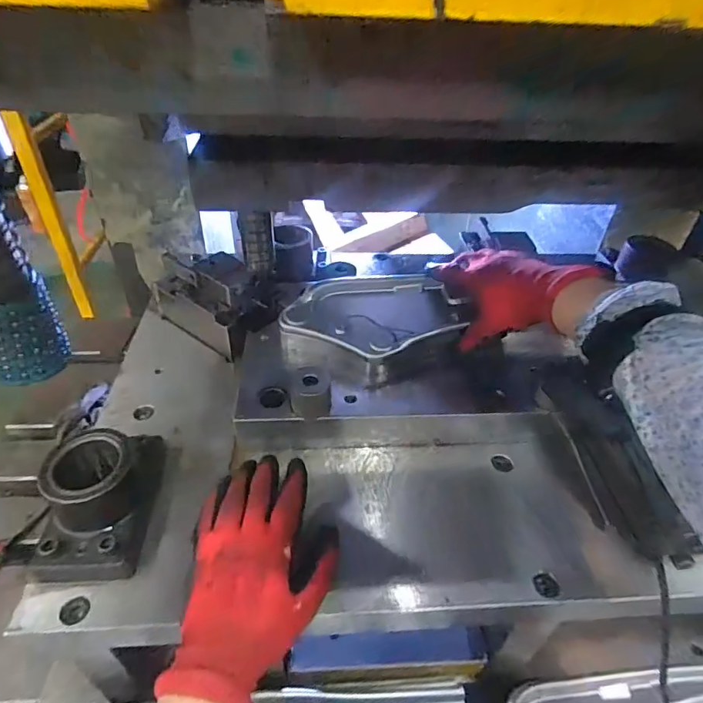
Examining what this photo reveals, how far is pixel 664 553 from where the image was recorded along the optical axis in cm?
42.4

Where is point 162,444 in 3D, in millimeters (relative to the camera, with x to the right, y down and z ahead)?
(-188, 92, 482)

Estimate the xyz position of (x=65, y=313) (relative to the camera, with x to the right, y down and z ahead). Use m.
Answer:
(-0.686, -0.092, 1.152)

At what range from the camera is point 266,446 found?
1.615 ft

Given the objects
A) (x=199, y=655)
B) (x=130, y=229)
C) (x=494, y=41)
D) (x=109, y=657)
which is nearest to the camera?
(x=494, y=41)

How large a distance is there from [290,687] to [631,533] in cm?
35.2

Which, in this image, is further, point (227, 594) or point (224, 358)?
point (224, 358)

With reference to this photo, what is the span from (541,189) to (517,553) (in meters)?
0.38

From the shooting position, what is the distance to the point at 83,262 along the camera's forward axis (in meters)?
1.20

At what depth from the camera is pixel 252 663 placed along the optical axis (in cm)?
33.9

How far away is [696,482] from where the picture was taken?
0.953ft

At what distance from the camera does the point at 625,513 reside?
0.46m

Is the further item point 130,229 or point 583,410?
point 130,229

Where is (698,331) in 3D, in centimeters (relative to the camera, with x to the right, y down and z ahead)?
(23.0, -1.4, 31.9)

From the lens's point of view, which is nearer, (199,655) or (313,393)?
(199,655)

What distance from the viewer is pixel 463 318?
0.54m

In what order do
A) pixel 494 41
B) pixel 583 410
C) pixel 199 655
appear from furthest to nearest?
pixel 583 410 > pixel 199 655 > pixel 494 41

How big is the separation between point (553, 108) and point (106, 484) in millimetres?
433

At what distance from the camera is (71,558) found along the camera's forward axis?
38.6 centimetres

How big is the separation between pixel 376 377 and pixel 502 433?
14.9 cm

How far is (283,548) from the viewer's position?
37.5 cm

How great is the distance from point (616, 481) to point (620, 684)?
0.785 feet

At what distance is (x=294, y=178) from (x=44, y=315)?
18.1 cm
